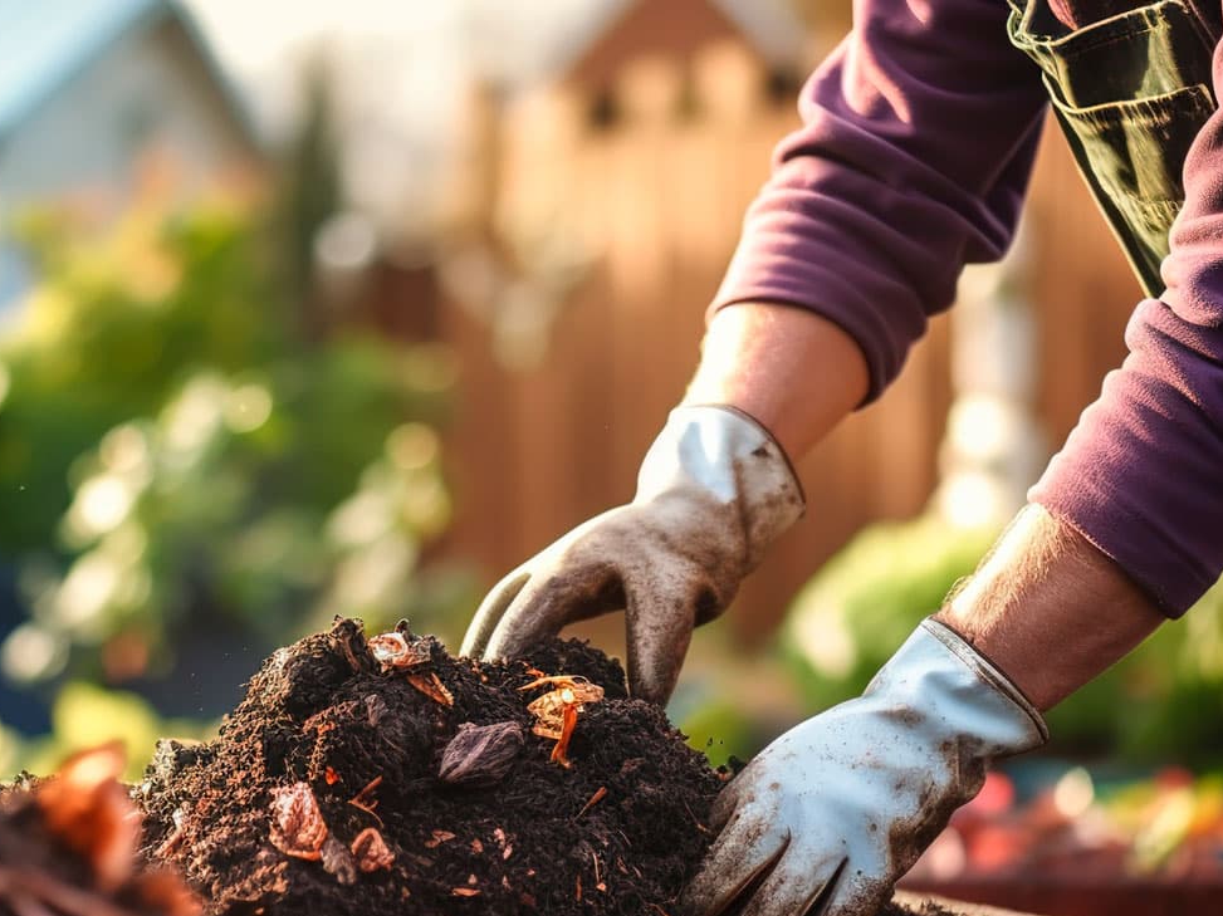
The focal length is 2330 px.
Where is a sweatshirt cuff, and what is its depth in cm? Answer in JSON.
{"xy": [1146, 522], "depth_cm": 95.3}
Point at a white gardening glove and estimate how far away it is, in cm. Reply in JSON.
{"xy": [856, 799], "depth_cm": 100.3}
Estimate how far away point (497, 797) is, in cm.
98.8
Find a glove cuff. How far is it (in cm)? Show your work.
Pixel: (725, 471)
Edges: (661, 430), (798, 518)
Apparent span = sqrt((798 - 661)^2 + (518 - 430)^2) = 163 px
Physical span ≈ 8.4 cm
Distance from the camera = focal length * physical span / apparent span = 2330 * 8.4 / 163 = 120.1 cm
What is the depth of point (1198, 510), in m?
0.953
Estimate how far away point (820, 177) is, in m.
1.243
